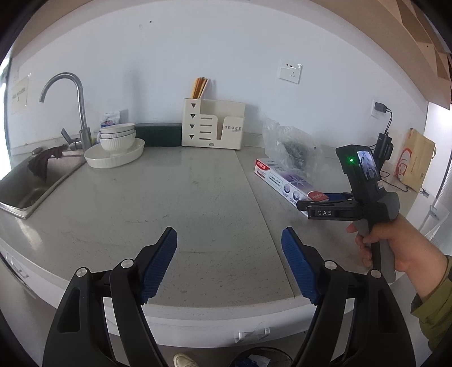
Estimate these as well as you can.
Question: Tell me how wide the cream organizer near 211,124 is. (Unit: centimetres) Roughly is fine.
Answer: About 18 cm across.

